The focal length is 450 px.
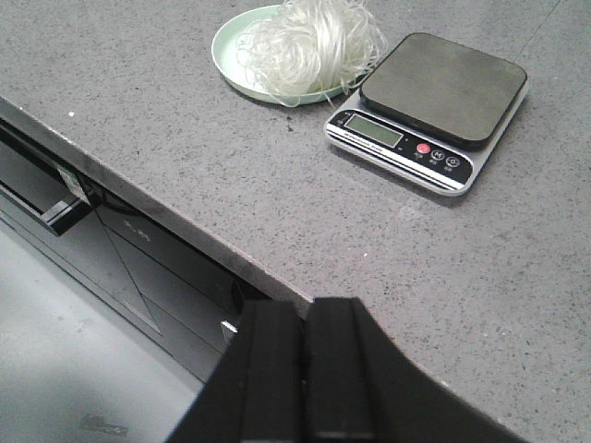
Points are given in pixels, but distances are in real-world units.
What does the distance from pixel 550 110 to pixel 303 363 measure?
0.508 m

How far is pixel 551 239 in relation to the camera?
0.390 m

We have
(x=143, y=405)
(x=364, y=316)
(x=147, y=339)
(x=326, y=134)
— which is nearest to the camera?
(x=364, y=316)

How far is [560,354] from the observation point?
328mm

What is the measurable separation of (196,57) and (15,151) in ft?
1.159

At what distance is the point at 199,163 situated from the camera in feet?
1.439

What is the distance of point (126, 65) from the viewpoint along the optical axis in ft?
1.749

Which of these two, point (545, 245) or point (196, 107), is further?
point (196, 107)

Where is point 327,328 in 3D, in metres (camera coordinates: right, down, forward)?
(0.008, 0.025, 0.099)

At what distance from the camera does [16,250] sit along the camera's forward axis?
141.3 centimetres

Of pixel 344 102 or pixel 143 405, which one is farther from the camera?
pixel 143 405

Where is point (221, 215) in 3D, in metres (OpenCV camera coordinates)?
(-0.063, 0.004, 0.401)

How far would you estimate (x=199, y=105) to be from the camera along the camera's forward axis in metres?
0.492

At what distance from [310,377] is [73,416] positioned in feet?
4.123

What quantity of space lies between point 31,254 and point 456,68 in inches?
54.05

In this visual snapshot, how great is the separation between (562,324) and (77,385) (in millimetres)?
1167

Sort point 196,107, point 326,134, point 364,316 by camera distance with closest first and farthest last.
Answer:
point 364,316, point 326,134, point 196,107

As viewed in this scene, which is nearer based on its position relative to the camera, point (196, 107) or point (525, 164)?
point (525, 164)

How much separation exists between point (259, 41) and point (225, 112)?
8.4cm

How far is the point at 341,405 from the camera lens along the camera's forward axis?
0.257 feet

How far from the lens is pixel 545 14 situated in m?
0.619

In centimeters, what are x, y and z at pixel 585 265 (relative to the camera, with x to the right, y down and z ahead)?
(24.0, 4.5, 37.5)

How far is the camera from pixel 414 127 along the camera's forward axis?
0.438 m
